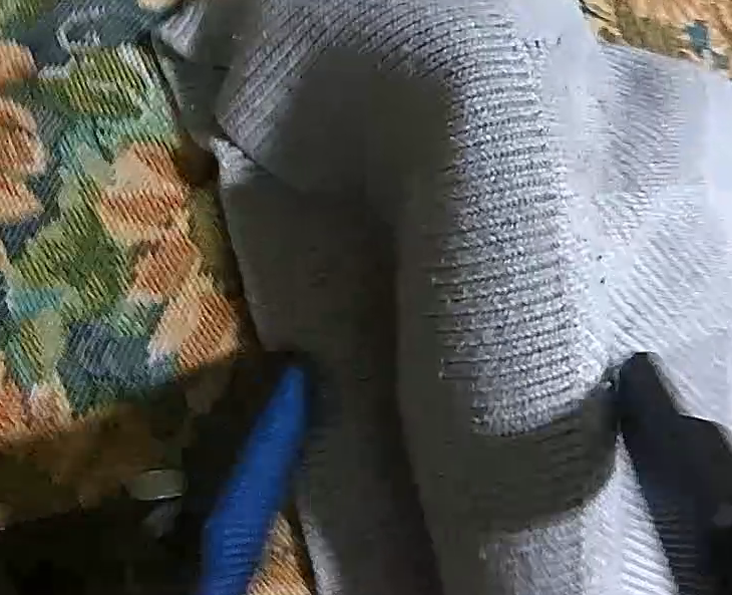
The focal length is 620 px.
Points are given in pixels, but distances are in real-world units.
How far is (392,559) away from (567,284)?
0.067 m

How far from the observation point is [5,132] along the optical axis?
0.406 ft

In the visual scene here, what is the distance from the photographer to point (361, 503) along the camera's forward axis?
0.122 metres

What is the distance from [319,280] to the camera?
0.129 m

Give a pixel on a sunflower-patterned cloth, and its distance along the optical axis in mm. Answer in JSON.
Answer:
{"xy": [0, 210], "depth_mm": 121}

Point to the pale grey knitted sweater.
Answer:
[722, 240]

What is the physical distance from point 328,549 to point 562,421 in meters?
0.057

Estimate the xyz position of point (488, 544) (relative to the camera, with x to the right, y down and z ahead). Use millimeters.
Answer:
(20, 43, 99)

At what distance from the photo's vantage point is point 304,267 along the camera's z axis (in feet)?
0.428

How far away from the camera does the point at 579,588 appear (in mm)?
95

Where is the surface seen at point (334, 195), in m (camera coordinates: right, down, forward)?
(-0.007, -0.022, 0.133)

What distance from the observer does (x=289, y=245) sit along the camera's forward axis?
0.434ft

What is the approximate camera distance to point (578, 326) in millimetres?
98

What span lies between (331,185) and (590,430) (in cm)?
7.4

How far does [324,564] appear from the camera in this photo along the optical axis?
12.1 centimetres

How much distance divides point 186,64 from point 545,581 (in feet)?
0.452
